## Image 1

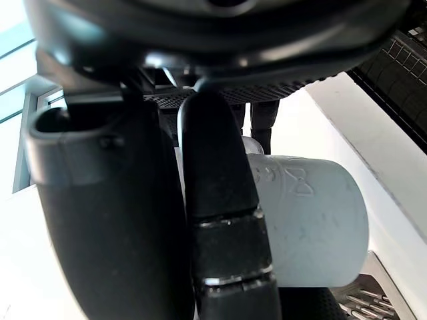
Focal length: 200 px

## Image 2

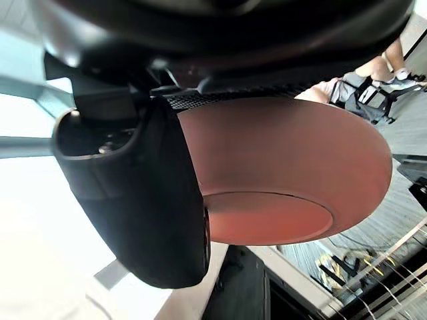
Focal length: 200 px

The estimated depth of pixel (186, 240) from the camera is 0.07 meters.
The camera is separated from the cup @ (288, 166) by 0.09 meters.
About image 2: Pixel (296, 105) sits 0.09 meters from the camera.
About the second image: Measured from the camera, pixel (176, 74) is 0.05 meters away.
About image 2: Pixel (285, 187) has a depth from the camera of 0.09 meters.
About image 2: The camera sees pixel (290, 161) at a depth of 0.09 meters.
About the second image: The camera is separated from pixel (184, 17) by 0.04 meters.
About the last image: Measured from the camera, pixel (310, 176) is 0.09 meters away.
